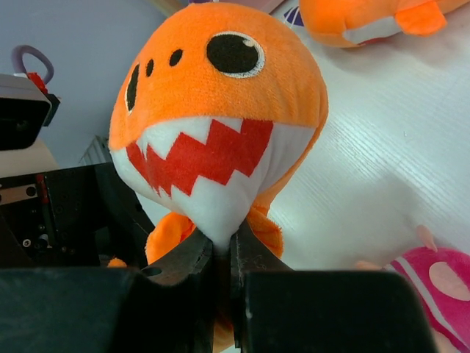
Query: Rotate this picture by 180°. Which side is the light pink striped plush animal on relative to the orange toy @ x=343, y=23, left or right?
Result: left
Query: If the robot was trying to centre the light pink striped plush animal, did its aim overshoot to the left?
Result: yes
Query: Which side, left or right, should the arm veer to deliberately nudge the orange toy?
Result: right
